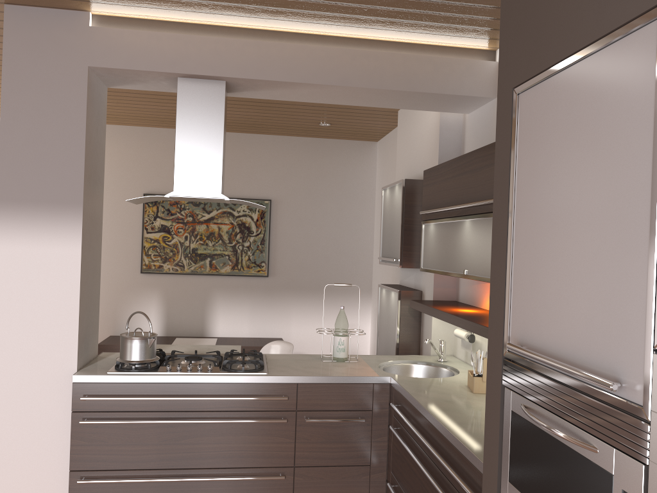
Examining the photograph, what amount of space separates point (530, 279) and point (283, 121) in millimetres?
4010

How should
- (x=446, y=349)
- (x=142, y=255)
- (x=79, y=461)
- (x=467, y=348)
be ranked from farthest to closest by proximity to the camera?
1. (x=142, y=255)
2. (x=446, y=349)
3. (x=467, y=348)
4. (x=79, y=461)

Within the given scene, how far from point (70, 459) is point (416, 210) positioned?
97.7 inches

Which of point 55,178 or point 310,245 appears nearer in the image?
point 55,178

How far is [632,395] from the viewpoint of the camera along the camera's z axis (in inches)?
42.9

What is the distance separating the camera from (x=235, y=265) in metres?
5.84

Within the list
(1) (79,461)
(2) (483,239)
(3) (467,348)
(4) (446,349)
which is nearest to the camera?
(2) (483,239)

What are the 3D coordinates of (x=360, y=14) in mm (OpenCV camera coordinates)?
(156, -1118, 2744)

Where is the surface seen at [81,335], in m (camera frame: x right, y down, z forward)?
(-1.26, 0.45, 2.89)

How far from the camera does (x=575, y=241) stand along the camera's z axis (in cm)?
130

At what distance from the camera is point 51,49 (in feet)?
9.23

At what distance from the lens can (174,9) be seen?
2.77 meters

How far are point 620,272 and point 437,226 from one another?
1.98 meters

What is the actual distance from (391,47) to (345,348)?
66.9 inches

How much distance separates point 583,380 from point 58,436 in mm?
2559

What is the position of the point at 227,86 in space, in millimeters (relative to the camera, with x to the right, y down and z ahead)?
(-553, -875, 3111)

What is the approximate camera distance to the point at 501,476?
1.63 meters

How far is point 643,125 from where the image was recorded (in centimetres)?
109

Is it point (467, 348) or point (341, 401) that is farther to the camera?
point (467, 348)

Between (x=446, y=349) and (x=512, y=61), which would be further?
(x=446, y=349)

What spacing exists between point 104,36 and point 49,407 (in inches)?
73.6

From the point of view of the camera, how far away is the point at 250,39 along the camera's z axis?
9.78 ft

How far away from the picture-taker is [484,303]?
10.5 feet
